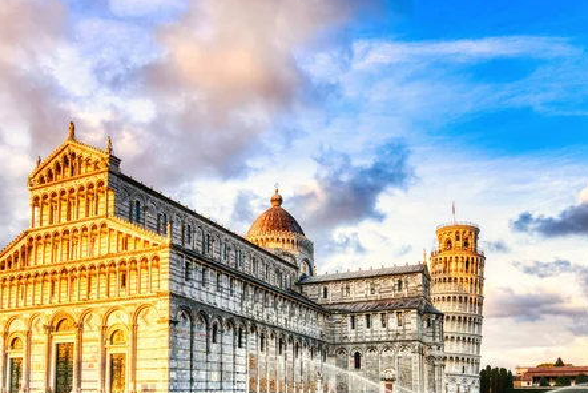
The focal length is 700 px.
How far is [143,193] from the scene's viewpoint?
60508 millimetres

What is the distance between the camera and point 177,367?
50917 mm

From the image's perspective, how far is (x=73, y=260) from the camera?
56254 mm

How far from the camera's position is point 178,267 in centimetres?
5286

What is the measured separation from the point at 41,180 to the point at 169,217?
11512 mm

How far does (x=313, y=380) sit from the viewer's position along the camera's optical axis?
7808 centimetres

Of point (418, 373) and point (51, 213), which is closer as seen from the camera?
point (51, 213)

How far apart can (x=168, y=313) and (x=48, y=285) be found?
44.1 feet

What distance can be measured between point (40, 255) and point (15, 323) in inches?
246

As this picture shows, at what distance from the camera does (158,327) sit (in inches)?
2015

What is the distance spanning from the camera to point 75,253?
56.8 metres

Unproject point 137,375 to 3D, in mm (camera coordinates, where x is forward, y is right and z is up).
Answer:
(51224, -11580, -13210)

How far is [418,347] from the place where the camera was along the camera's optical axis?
3150 inches

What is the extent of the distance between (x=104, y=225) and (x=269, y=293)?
19.9m

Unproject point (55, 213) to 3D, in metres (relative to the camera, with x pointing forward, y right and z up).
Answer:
(58.82, -20.26, -1.47)

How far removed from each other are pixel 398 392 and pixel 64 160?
44.9 m

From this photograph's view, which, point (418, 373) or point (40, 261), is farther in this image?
point (418, 373)

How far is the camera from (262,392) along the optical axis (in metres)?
64.3

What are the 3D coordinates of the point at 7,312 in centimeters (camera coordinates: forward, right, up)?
(5921, -2464, -995)

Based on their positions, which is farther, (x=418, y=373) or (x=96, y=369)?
(x=418, y=373)

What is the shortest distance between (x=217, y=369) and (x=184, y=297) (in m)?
7.78
